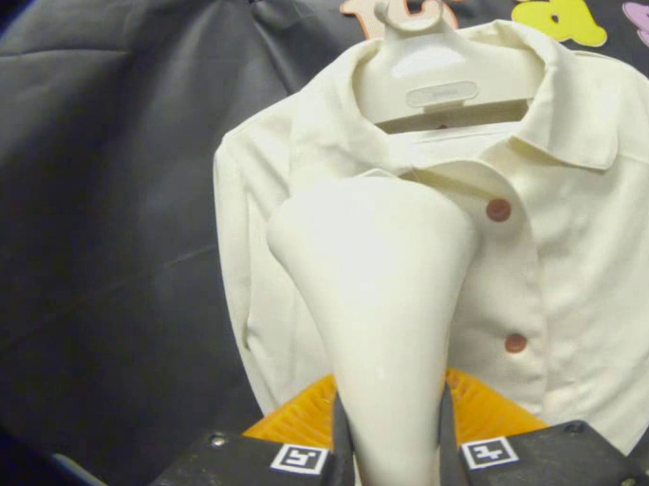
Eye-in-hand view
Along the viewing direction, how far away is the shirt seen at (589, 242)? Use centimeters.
approx. 13.7 cm

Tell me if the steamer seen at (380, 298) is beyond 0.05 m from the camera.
yes

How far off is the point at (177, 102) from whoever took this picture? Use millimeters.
approx. 493 mm

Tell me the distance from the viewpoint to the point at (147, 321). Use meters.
approx. 0.454 m

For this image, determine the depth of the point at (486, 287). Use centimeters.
approx. 16.5 cm

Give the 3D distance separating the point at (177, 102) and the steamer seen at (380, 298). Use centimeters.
approx. 60.7 cm

